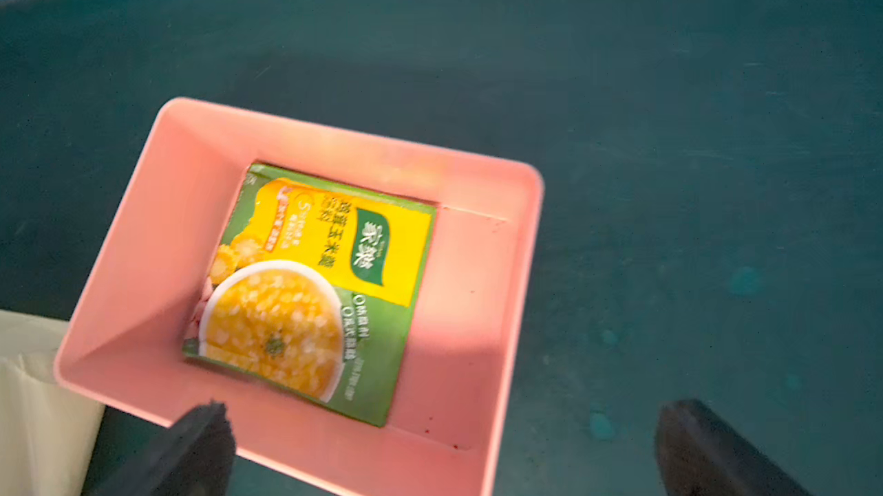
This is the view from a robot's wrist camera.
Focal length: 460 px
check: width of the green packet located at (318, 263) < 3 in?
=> No
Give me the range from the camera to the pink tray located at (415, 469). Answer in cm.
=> 23.9 cm
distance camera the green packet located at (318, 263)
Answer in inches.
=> 12.2 in
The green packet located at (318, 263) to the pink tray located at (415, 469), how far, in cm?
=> 13.2 cm
